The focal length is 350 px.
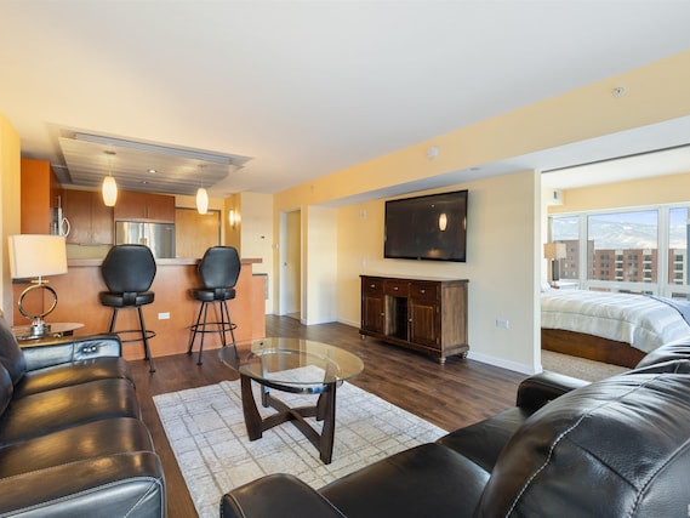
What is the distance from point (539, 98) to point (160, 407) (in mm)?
3907

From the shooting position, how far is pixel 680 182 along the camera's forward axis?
17.6 feet

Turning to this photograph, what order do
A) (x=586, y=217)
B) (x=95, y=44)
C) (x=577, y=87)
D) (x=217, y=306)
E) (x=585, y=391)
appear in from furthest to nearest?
(x=586, y=217)
(x=217, y=306)
(x=577, y=87)
(x=95, y=44)
(x=585, y=391)

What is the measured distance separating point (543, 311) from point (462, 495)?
415 centimetres

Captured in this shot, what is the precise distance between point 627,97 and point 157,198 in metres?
6.84

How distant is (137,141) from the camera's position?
3.83 m

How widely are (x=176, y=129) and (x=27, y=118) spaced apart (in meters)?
1.28

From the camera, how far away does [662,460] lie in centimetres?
47

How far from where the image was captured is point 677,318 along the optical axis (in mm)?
3851

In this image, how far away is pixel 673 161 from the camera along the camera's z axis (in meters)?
4.64

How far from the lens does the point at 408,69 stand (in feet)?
7.93

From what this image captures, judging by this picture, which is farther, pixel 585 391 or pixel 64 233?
pixel 64 233

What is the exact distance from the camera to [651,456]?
47 centimetres

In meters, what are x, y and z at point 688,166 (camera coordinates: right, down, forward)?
(4.92, -1.32, 4.91)

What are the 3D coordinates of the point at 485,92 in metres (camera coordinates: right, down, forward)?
(1.12, -1.32, 2.74)

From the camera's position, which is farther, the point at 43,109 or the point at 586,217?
the point at 586,217

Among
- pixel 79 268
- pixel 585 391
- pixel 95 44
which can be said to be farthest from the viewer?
pixel 79 268

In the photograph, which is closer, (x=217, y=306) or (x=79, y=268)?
(x=79, y=268)

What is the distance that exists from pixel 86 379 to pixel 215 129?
8.28 feet

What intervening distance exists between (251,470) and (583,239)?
7.11 metres

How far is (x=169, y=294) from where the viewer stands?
4254 mm

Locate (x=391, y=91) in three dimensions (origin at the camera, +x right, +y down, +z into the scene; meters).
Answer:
(0.36, -1.32, 2.73)

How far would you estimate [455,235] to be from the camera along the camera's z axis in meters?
4.19
